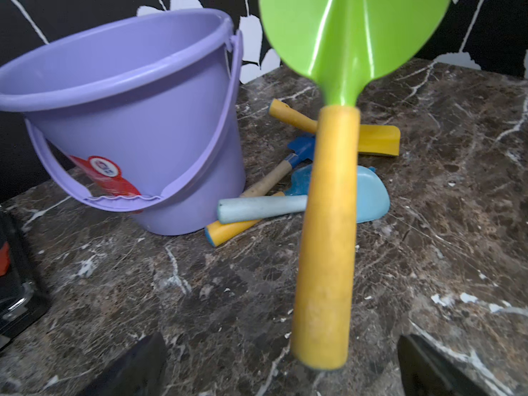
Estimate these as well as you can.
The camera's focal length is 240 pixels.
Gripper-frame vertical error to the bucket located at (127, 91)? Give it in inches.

3.2 up

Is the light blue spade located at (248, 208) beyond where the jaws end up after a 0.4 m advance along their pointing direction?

nope

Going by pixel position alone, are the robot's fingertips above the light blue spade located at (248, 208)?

nope

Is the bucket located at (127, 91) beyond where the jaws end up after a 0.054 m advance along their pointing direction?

yep

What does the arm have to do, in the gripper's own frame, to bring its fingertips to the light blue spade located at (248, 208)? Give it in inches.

1.3 to the left, 1.2 down, 6.7 forward

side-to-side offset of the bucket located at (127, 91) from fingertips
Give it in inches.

4.1 to the left

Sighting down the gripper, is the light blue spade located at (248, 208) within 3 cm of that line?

nope

